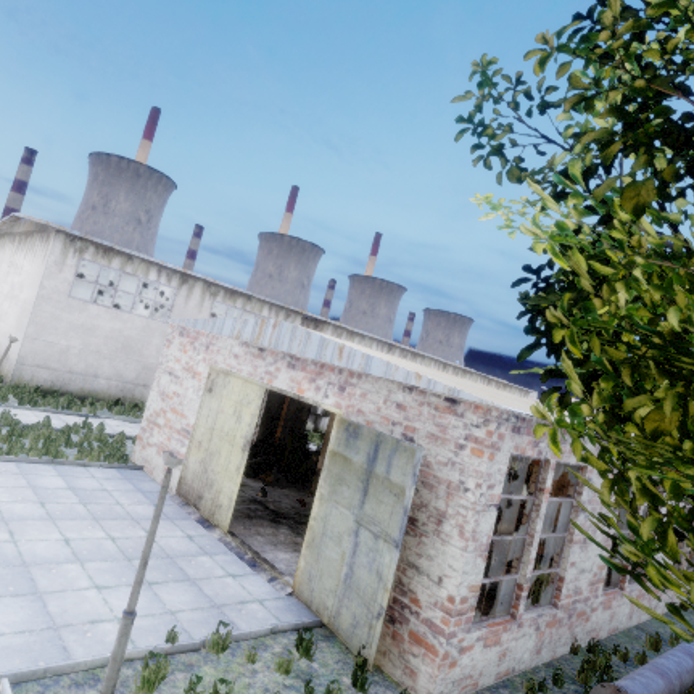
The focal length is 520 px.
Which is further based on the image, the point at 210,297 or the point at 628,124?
the point at 210,297

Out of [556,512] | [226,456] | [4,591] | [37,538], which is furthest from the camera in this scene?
[556,512]

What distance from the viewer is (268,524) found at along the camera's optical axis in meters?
15.1

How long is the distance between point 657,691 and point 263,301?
2665 centimetres

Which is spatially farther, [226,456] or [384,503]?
[226,456]

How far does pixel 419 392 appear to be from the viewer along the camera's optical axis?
1032 cm

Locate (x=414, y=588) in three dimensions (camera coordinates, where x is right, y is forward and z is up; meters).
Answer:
(1.11, 9.58, -4.22)

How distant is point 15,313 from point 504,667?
85.2ft

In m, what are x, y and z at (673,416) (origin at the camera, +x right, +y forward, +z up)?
(1.99, 3.48, -0.41)

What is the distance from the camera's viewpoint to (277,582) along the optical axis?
11.7 m

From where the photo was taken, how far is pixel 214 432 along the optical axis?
14.6m

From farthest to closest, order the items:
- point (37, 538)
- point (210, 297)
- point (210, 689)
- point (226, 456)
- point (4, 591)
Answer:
point (210, 297), point (226, 456), point (37, 538), point (4, 591), point (210, 689)

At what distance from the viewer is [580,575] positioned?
12.9 m

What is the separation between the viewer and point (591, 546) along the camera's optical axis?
1319cm

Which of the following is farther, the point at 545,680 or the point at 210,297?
the point at 210,297

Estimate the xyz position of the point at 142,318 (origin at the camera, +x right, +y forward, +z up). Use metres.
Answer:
(-11.22, 26.87, 1.61)

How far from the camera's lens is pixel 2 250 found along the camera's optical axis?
3108cm

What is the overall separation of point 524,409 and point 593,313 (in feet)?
27.1

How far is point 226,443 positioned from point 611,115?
42.8ft

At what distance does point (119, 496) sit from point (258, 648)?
22.5 feet

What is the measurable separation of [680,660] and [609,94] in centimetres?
1206

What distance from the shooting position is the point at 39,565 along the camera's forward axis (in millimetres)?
9267

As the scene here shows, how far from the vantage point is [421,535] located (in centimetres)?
970
